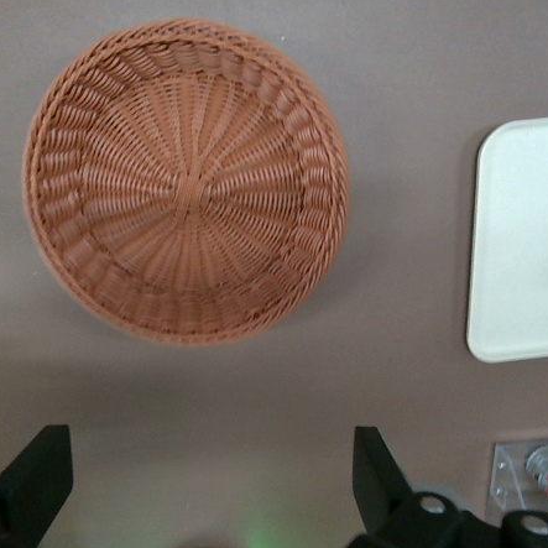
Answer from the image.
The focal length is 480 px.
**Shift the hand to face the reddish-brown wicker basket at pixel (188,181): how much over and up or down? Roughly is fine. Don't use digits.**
Forty-eight millimetres to the left; ninety-six millimetres up.

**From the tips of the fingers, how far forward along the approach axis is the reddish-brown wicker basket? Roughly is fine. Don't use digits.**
Three hundred twenty-four millimetres.

